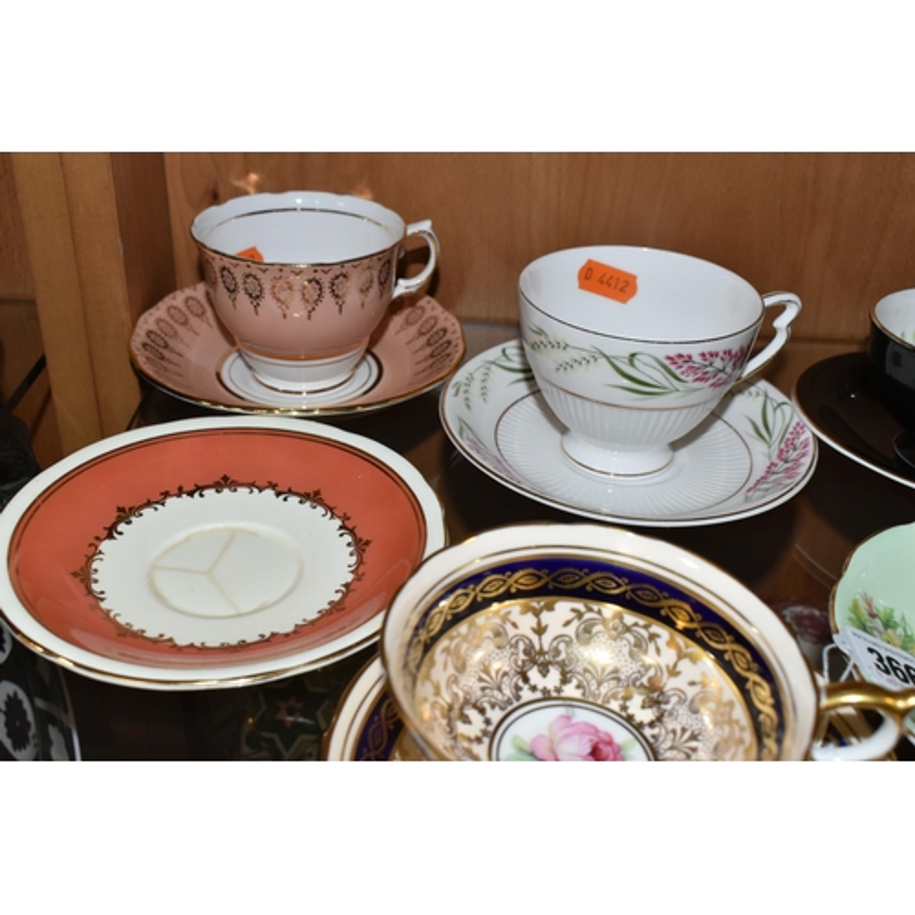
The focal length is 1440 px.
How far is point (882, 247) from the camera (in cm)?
60.6
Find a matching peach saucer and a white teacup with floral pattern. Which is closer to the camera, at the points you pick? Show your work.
Matching peach saucer: pixel (233, 387), depth ≈ 59.1 cm
White teacup with floral pattern: pixel (639, 348), depth ≈ 50.5 cm
Comparison: 50.5 < 59.1
Closer to the camera: white teacup with floral pattern
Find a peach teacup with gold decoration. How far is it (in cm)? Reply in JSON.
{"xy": [304, 280], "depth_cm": 55.7}
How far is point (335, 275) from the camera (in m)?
0.56
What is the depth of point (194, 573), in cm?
49.8
